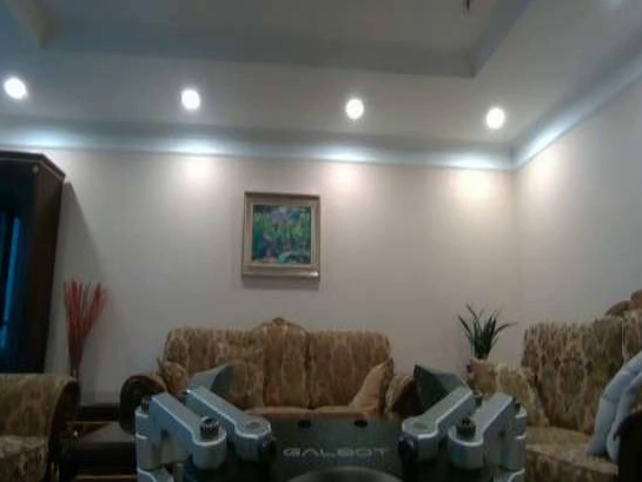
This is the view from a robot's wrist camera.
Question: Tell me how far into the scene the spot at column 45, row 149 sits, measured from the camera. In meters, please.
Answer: 3.704 meters

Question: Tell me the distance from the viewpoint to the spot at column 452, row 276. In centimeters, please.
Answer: 403.6 centimeters

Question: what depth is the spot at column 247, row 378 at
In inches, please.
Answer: 123.6 inches

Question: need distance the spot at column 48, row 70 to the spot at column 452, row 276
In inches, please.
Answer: 159.2 inches

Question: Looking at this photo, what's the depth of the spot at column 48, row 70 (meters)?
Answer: 3.111 meters

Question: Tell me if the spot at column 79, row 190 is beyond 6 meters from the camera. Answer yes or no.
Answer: no

